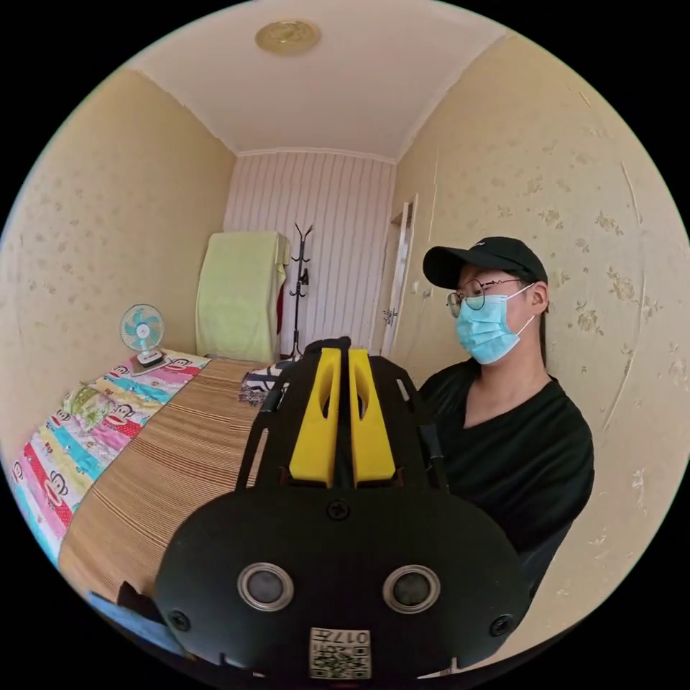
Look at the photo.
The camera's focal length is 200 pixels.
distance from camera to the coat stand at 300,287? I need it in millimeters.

2343 millimeters

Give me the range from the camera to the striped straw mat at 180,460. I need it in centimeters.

64.6 centimeters

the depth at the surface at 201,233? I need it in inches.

73.2 inches

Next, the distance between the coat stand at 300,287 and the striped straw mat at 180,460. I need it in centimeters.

213.1 centimeters

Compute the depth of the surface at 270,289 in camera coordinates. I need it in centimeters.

219.1 centimeters

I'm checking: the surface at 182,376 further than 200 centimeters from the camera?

no

